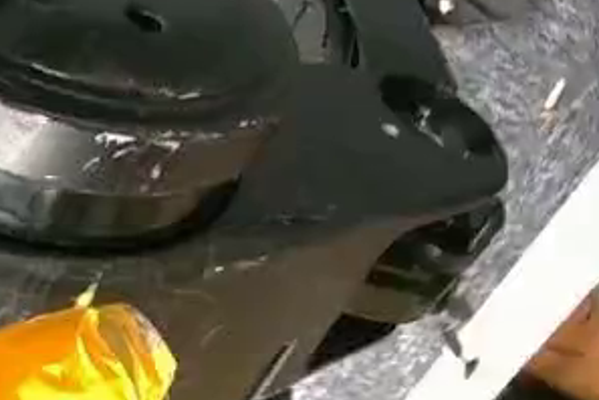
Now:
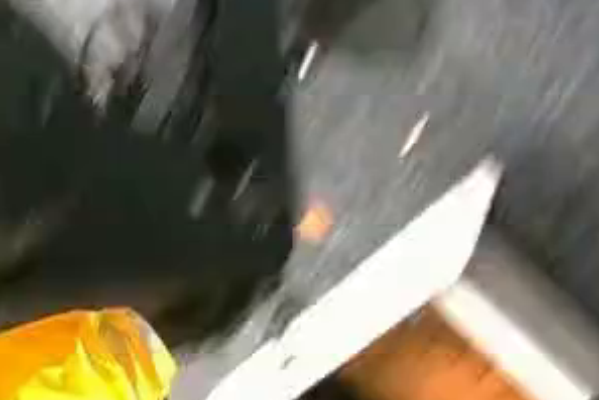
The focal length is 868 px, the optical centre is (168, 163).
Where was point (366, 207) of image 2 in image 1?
[516, 194]
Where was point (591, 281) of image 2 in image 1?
out of view
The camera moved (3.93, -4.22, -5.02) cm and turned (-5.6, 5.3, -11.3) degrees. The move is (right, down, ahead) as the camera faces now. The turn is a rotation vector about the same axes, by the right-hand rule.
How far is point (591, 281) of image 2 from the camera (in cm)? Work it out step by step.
Same point in image 1: out of view, so can't triangulate
Estimated depth ≈ 72.0 cm
